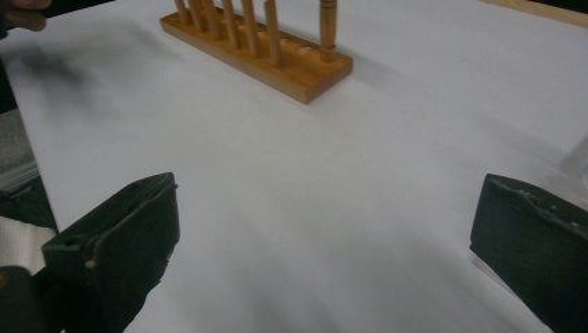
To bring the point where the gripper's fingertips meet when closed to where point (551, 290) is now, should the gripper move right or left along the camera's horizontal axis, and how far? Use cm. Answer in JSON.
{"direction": "right", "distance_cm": 4.8}

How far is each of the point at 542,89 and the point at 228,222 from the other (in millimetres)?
283

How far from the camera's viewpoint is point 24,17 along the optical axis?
0.921ft

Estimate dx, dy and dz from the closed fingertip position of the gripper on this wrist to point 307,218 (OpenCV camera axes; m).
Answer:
(0.000, 0.023, 0.073)

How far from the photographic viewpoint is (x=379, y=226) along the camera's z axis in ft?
0.59

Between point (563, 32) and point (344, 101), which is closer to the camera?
point (344, 101)

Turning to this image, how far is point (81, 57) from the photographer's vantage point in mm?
342

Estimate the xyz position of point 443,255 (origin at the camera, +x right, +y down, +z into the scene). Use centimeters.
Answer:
(8.3, 4.9, 16.5)

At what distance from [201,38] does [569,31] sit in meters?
0.39

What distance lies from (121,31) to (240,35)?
18.1 cm

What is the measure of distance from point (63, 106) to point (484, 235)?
1.124ft

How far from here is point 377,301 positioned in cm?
15.1

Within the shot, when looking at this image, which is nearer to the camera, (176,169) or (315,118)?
(176,169)

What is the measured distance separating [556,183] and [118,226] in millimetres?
243

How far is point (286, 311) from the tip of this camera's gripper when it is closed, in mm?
76

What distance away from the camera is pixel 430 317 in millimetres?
145

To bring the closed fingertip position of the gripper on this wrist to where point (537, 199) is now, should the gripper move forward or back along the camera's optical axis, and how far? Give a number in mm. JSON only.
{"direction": "back", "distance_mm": 43}

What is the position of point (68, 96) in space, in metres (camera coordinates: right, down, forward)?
(-0.218, -0.069, 0.290)

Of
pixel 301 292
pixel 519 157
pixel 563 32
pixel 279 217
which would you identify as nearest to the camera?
pixel 301 292

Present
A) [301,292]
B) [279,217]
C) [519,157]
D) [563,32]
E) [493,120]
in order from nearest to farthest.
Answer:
[301,292], [279,217], [519,157], [493,120], [563,32]

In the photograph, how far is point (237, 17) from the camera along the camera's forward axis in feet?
1.13

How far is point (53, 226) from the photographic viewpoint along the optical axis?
19.5 cm

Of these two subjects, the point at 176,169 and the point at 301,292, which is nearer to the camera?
the point at 301,292

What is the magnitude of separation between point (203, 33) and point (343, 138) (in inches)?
8.26

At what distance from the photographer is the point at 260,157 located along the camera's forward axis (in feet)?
0.73

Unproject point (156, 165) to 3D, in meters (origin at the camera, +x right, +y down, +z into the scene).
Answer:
(-0.102, -0.001, 0.223)

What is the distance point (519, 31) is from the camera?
0.33 metres
